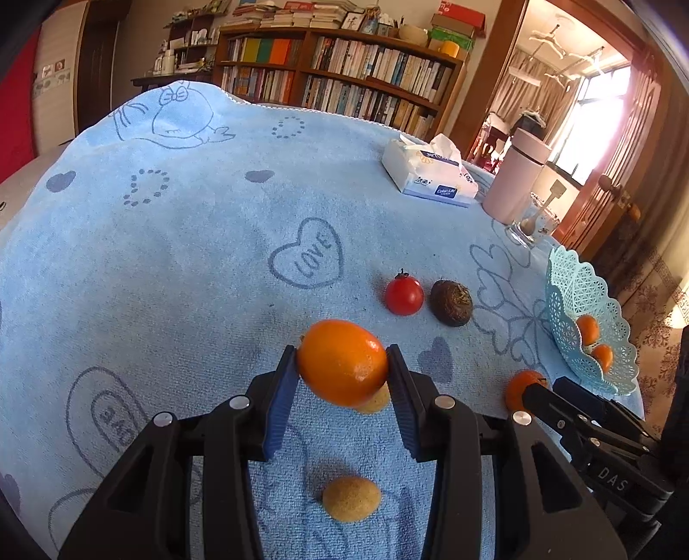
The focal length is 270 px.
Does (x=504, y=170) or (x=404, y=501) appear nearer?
(x=404, y=501)

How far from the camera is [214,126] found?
319mm

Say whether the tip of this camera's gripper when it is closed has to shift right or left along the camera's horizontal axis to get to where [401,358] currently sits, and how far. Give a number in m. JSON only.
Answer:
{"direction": "right", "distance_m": 0.025}

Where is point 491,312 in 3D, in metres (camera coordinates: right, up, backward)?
(0.142, -0.027, -0.223)

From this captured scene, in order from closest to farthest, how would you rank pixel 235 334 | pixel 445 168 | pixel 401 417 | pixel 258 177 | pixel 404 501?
pixel 401 417 → pixel 404 501 → pixel 235 334 → pixel 258 177 → pixel 445 168

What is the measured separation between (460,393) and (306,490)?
120mm

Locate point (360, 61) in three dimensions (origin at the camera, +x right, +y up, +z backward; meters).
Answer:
(0.093, 1.129, -0.994)

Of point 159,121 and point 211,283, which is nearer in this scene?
point 211,283

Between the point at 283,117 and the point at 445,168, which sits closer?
the point at 445,168

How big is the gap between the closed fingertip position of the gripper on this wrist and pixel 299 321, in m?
0.047

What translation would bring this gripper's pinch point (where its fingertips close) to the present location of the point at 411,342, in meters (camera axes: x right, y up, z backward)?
(0.050, -0.006, -0.050)

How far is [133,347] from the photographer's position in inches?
4.73

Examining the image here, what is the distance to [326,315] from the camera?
17.7 cm

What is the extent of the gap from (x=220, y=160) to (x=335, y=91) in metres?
1.258

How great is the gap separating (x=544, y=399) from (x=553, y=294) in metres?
0.136

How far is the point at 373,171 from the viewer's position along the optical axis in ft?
1.119

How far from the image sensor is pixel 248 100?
1.375 m

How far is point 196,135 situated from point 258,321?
310mm

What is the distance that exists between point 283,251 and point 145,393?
142 millimetres

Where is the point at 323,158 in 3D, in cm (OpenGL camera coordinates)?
(-2.5, 16.9, -32.8)

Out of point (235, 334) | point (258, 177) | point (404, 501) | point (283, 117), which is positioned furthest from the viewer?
point (283, 117)

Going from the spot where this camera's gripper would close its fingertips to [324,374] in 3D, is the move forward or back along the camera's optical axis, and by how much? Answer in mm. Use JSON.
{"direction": "back", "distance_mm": 30}

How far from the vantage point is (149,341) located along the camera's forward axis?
0.417 ft

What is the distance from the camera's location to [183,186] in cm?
21.9

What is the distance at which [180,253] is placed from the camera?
173 mm

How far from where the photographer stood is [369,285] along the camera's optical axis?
20.4cm

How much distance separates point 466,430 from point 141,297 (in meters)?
0.190
